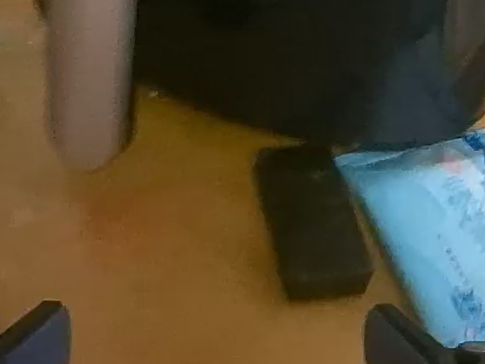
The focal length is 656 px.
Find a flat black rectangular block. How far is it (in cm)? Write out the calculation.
Location: (313, 228)
Endpoints: (266, 234), (355, 210)
Apparent span = √((355 - 266)² + (234 - 210)²) = 92 px
Actual span ≈ 3.6 cm
Distance from the camera = focal length × actual span / apparent span = 656 × 3.6 / 92 = 25.7 cm
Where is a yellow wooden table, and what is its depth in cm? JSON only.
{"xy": [159, 337], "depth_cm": 22.4}
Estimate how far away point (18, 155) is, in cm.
28.4
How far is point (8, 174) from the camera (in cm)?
27.5
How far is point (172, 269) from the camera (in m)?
0.245
